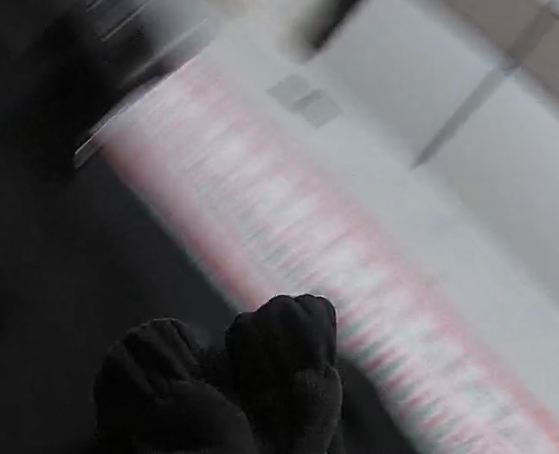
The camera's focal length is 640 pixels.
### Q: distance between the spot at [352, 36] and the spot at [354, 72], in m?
0.14 metres.

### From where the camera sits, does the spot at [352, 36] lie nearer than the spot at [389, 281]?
No.

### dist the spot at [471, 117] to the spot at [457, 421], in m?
1.82 metres.

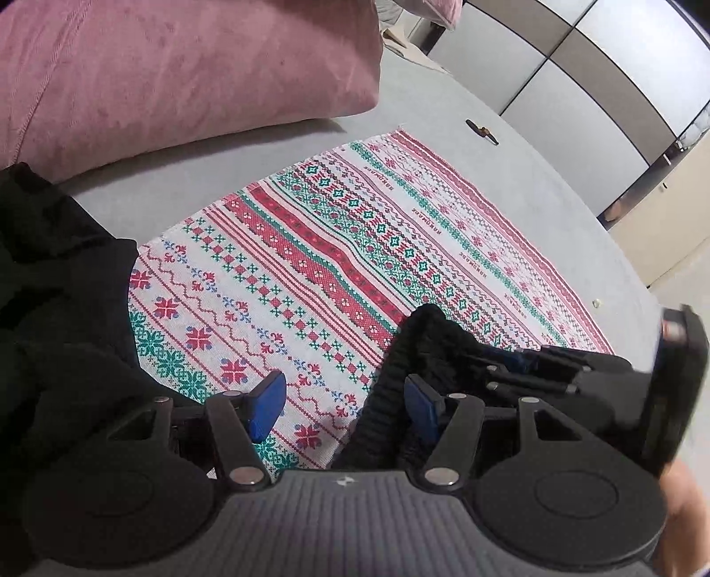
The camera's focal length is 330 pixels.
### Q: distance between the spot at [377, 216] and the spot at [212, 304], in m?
0.18 metres.

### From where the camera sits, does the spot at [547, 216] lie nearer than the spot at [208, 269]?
No.

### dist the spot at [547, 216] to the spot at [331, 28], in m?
0.57 metres.

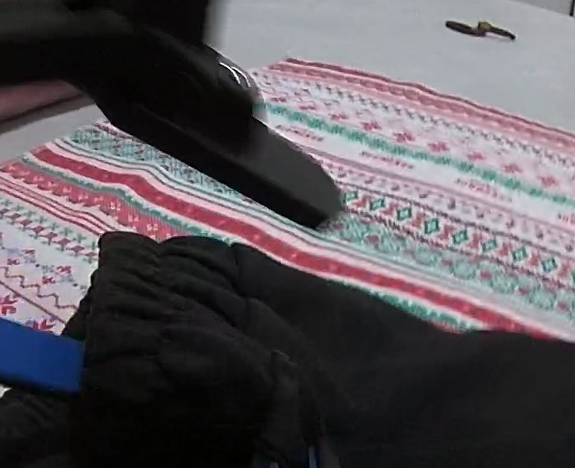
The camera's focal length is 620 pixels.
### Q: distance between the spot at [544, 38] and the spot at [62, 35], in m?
0.99 metres.

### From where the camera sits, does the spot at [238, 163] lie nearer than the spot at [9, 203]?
Yes.

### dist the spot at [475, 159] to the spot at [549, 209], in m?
0.08 metres.

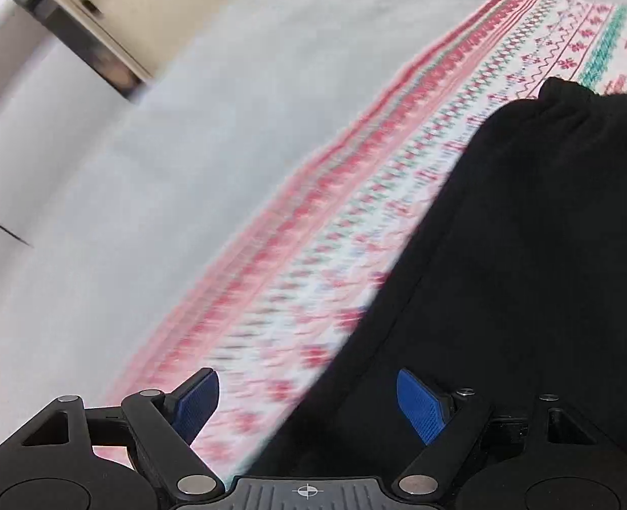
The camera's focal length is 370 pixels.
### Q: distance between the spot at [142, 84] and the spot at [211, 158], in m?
1.41 metres.

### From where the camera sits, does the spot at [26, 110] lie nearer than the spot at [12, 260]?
Yes.

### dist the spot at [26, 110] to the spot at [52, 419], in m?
1.75 metres.

